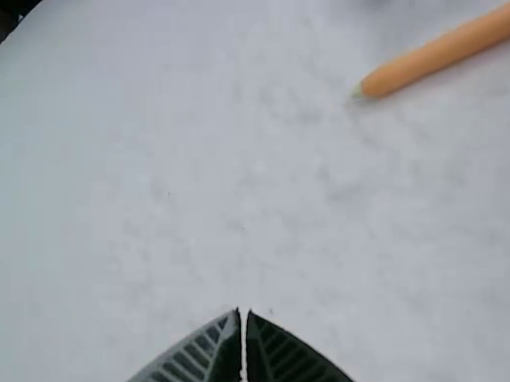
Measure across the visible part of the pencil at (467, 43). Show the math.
True span ~ 1.2 cm
Endpoints: (459, 26), (473, 54)
Apparent span = sqrt((473 - 459)**2 + (54 - 26)**2) = 31 px
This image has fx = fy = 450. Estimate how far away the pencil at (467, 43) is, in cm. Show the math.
Distance = focal length * true span / apparent span = 450 * 1.2 / 31 = 17.4 cm
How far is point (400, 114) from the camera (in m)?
0.180
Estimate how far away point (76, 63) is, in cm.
34.5
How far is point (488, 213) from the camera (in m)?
0.148
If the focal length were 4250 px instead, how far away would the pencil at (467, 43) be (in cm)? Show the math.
Distance = focal length * true span / apparent span = 4250 * 1.2 / 31 = 164.5 cm
